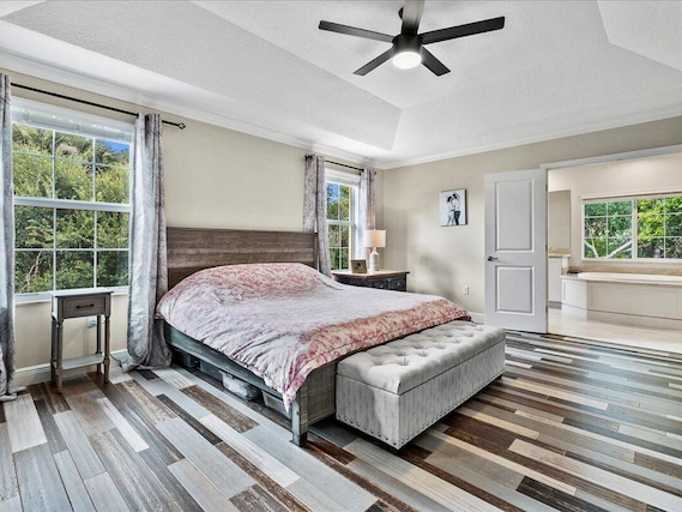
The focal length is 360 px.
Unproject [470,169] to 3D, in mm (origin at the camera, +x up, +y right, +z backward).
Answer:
(1217, 1828, -5096)

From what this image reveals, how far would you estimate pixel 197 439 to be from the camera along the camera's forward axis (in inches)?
81.5

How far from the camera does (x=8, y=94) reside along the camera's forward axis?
2.65m

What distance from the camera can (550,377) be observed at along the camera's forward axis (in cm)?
296

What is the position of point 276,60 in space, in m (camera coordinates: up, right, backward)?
(1.74, -0.58, -3.27)

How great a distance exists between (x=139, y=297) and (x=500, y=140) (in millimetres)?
4535

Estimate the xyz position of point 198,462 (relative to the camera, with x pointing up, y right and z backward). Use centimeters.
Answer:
(-104, -72, -185)

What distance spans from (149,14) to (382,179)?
406 centimetres

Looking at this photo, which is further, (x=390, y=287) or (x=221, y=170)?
(x=390, y=287)

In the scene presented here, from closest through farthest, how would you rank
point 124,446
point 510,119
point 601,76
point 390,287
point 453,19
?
point 124,446 → point 453,19 → point 601,76 → point 510,119 → point 390,287

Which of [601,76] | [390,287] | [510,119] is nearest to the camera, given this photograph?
[601,76]

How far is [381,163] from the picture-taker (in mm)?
5911

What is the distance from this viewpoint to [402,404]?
6.10 ft

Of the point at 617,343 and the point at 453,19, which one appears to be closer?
the point at 453,19

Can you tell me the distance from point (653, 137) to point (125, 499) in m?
5.23

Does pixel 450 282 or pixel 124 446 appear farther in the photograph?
pixel 450 282

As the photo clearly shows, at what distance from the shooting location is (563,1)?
258 cm

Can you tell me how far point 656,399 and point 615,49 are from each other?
114 inches

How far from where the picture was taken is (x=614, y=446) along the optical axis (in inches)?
76.3

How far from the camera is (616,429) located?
2114 mm

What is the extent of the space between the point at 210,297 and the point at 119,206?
1300 millimetres

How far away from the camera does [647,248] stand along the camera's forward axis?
598cm

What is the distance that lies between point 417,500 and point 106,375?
2.57 m
